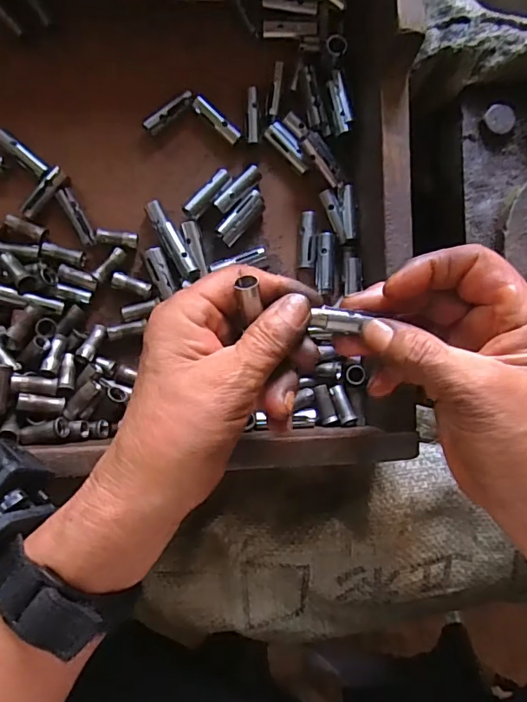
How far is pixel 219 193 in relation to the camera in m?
0.318

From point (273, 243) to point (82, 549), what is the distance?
0.705 ft

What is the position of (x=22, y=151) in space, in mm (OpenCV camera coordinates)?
(-147, -122, 304)

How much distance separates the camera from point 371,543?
0.318 metres

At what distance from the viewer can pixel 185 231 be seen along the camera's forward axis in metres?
0.317

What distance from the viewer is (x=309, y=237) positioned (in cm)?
32.5

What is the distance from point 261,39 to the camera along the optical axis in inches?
12.78

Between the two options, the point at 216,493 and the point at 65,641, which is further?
the point at 216,493

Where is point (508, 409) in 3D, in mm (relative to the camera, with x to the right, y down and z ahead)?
(100, 24, 202)

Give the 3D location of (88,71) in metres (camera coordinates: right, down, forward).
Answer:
(-0.113, -0.181, 0.321)

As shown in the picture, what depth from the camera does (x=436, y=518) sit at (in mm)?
325

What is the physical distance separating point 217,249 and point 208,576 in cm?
21.2

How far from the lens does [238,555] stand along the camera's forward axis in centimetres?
32.5

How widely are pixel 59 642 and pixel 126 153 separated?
0.275 metres

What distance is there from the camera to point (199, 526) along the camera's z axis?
31.9 cm

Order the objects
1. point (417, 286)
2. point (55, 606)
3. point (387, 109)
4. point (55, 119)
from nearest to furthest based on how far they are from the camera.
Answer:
1. point (55, 606)
2. point (417, 286)
3. point (387, 109)
4. point (55, 119)

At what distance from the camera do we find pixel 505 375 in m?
0.205

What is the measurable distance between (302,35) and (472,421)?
0.896 feet

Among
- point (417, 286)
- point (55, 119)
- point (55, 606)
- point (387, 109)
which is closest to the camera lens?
point (55, 606)

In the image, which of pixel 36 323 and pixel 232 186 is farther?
pixel 232 186

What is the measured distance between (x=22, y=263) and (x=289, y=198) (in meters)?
0.174

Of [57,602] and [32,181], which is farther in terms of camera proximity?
[32,181]

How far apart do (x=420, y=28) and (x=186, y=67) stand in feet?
0.489
